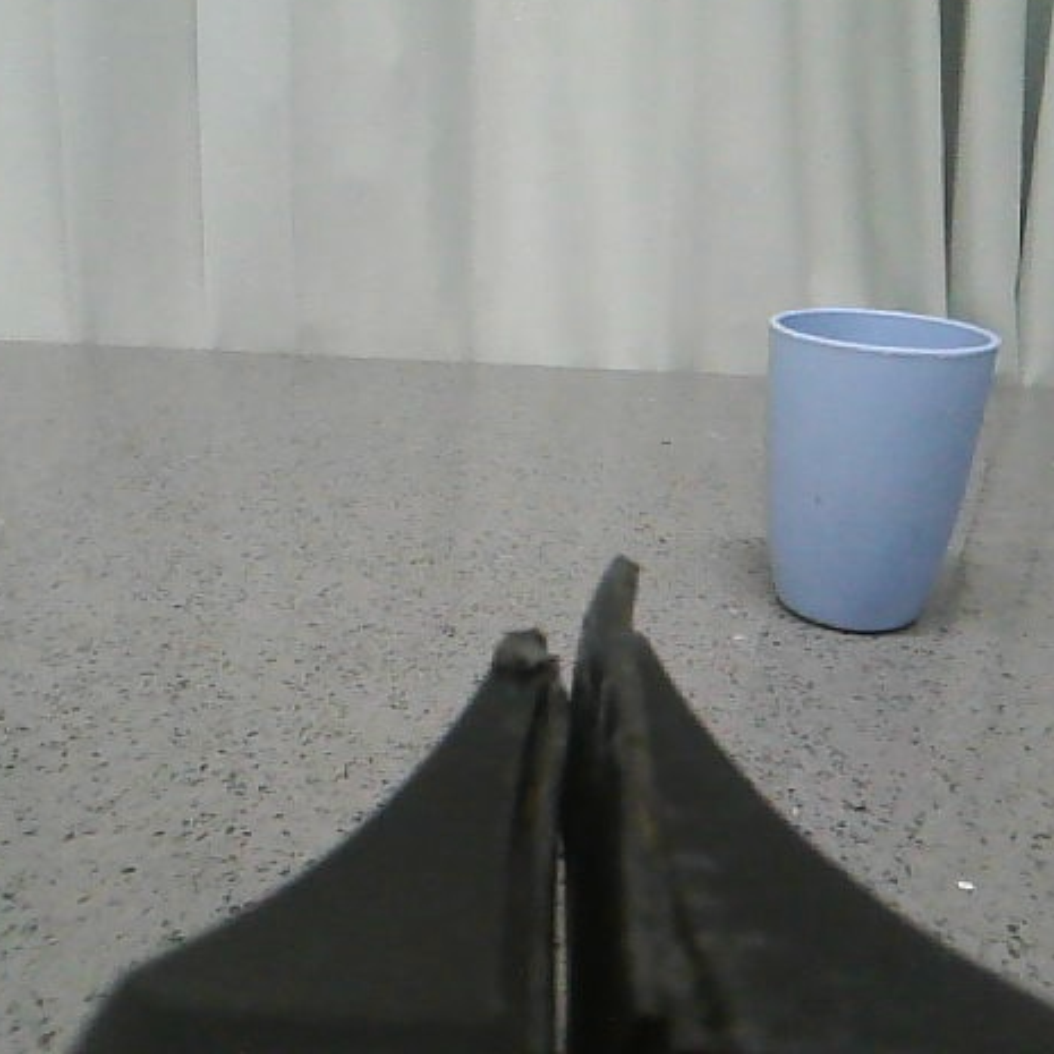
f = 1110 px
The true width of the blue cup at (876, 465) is 69mm.
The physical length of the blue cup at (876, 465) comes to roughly 122mm.
